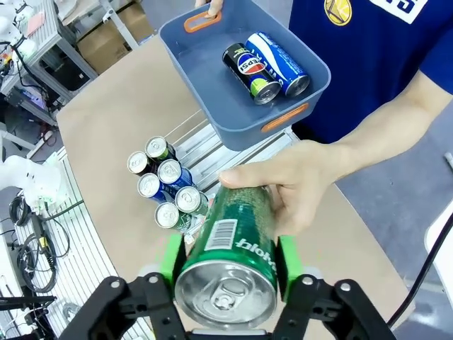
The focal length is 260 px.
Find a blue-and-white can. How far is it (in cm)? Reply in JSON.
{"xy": [173, 175], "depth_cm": 51.6}
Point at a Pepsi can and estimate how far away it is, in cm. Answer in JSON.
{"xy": [293, 79], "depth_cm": 37.9}
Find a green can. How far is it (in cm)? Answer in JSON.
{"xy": [225, 288], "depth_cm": 10.6}
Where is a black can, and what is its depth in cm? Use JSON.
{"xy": [263, 88], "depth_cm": 38.5}
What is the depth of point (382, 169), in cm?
145.7
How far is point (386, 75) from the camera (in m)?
0.370
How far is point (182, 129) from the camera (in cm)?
69.9
